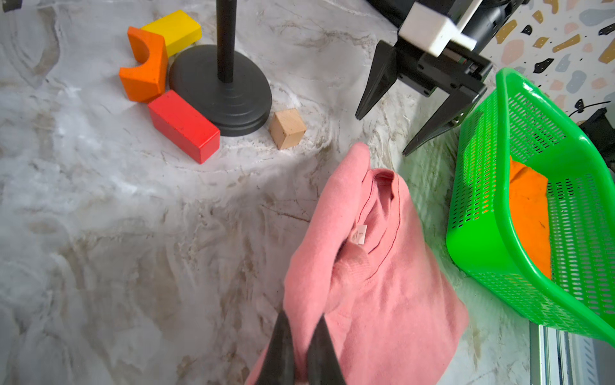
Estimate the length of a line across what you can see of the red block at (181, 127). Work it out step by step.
Actual size ≈ 3.6 cm
Endpoints: (171, 141), (196, 110)
Apparent size = √((196 - 171)² + (141 - 110)²) = 40 px
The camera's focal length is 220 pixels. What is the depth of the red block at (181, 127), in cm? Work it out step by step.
Depth = focal length · actual size / apparent size = 220 · 3.6 / 40 = 19.8 cm
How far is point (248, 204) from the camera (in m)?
0.220
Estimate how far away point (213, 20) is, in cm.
28.7
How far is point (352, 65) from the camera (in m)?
0.366
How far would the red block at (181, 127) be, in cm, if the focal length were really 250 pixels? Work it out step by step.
Depth = focal length · actual size / apparent size = 250 · 3.6 / 40 = 22.5 cm
